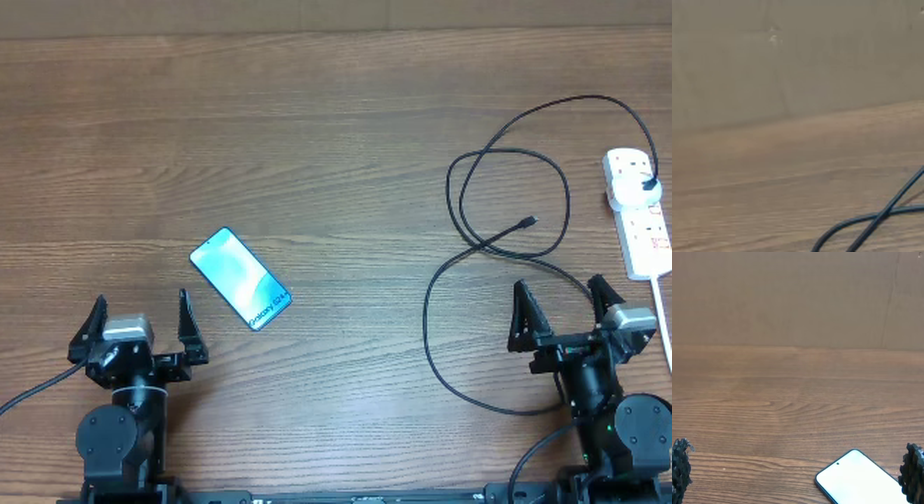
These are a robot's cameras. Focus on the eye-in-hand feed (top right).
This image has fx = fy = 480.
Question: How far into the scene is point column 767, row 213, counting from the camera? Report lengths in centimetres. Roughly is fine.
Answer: 47cm

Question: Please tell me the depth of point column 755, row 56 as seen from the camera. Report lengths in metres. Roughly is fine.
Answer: 0.64m

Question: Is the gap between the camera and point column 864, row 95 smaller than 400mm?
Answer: no

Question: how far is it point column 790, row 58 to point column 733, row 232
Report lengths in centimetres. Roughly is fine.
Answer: 26cm

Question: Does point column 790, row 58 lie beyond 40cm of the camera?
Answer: yes

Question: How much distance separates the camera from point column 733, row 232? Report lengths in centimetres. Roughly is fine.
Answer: 45cm

